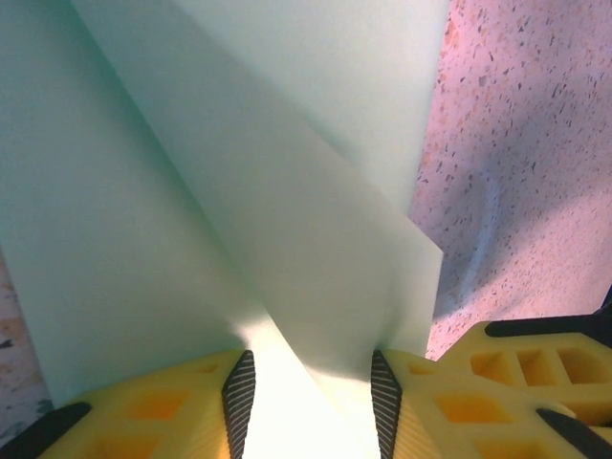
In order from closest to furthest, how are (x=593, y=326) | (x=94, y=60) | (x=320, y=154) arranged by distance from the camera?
(x=94, y=60), (x=320, y=154), (x=593, y=326)

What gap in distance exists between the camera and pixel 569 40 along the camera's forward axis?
146mm

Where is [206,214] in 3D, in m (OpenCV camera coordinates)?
(-0.019, -0.003, 0.071)

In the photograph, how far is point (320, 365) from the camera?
0.11 metres

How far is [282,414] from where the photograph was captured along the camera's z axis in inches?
4.23

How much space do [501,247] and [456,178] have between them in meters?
0.07

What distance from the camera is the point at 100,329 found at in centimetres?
6.6

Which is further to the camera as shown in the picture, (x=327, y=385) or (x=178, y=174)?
(x=327, y=385)

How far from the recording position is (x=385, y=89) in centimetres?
8.9

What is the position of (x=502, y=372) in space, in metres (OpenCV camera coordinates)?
(0.056, 0.041, 0.106)

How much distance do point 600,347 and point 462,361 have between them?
3.7 cm

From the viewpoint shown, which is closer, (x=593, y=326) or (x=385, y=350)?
(x=385, y=350)

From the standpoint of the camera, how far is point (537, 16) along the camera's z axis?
0.407 ft

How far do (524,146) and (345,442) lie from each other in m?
0.14

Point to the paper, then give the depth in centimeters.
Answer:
[287,191], 7.6 centimeters

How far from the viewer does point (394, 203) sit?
0.11 m

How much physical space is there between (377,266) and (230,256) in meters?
0.04

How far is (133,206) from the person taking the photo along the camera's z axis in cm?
6.3
